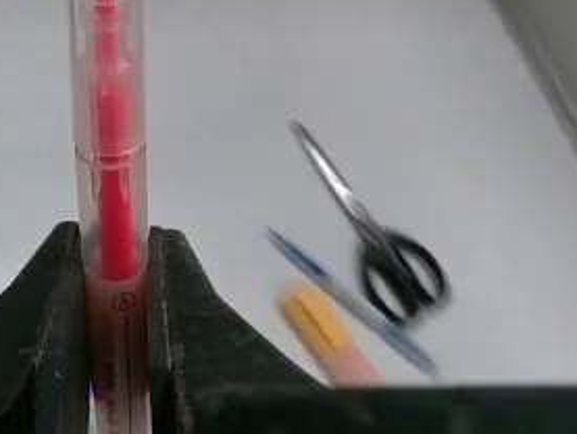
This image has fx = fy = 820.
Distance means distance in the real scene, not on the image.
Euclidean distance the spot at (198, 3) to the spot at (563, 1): 40.2 centimeters
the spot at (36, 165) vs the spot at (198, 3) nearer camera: the spot at (36, 165)
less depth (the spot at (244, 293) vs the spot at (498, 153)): the spot at (244, 293)
